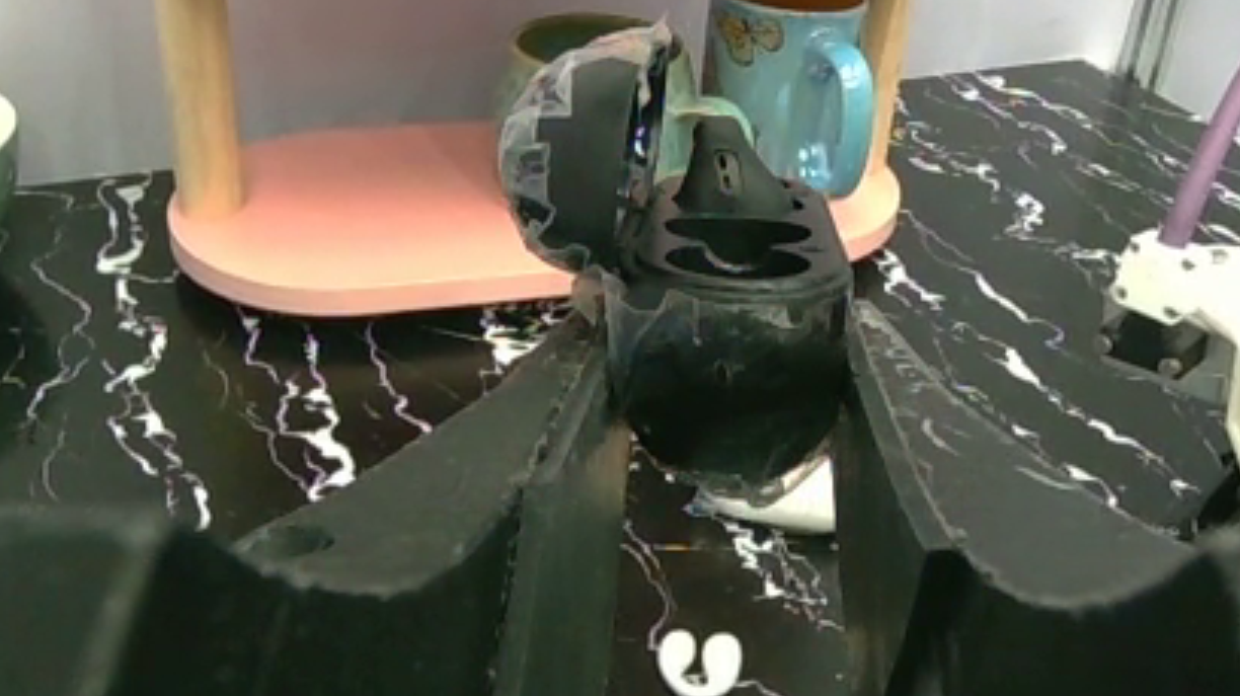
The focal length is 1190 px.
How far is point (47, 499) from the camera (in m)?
0.441
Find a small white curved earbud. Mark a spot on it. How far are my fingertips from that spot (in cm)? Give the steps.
Where the fingertips would meet: at (727, 329), depth ~ 14.9 cm
Small white curved earbud: at (682, 648), depth ~ 40.3 cm
Forward = object depth - fingertip depth = 40.3 - 14.9 = 25.4 cm
Right of the fingertips ~ -1.9 cm
Down from the fingertips ~ 14.2 cm
Total distance = sqrt(forward**2 + right**2 + down**2) = sqrt(25.4**2 + (-1.9)**2 + 14.2**2) = 29.2 cm
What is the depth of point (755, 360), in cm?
11.5
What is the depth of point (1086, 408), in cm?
56.4
